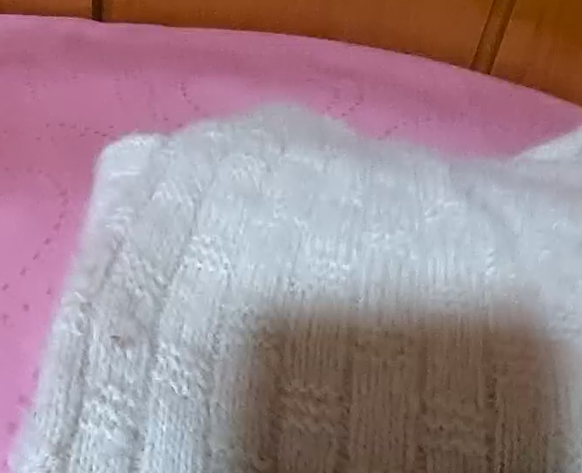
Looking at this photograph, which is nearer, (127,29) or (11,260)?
(11,260)

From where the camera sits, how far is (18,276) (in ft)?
0.649

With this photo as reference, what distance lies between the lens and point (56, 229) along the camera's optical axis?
8.74 inches

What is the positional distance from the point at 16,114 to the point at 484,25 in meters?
0.390

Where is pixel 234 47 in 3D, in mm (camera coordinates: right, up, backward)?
(-50, 159, -424)

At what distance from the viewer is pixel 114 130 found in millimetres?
294

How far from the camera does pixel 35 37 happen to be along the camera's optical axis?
1.423 ft

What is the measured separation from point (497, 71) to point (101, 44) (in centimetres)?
35.5

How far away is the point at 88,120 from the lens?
30.5 cm

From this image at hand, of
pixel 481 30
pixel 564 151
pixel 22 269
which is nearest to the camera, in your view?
pixel 22 269

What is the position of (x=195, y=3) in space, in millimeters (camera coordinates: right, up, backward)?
(-99, 231, -483)

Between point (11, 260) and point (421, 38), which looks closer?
point (11, 260)

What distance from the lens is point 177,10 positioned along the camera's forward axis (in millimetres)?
486

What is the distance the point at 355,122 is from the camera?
325 millimetres

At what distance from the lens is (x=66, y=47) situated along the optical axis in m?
0.411

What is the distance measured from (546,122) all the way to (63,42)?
1.342 ft

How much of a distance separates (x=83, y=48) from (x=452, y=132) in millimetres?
304

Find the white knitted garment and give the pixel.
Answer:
[471,340]
